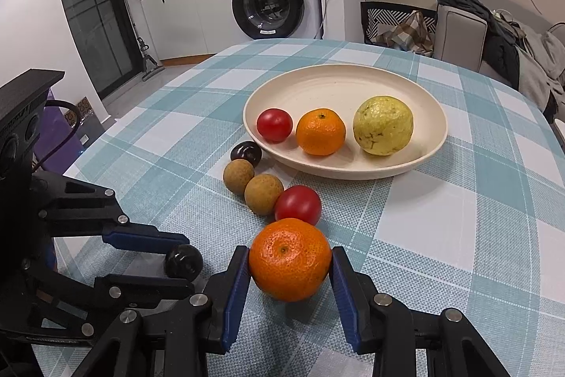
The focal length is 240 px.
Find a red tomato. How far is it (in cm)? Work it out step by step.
Position in the image: (298, 202)
Edge pixels: (276, 201), (321, 206)
Span in pixels = √((321 − 276)² + (206 − 201)²) = 45 px
True span ≈ 2.8 cm
Distance = focal length × true span / span in pixels = 240 × 2.8 / 45 = 14.9 cm
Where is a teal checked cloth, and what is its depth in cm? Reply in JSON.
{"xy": [483, 231], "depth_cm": 14.1}
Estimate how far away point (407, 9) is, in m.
1.688
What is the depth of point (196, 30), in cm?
189.7
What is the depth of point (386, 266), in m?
0.140
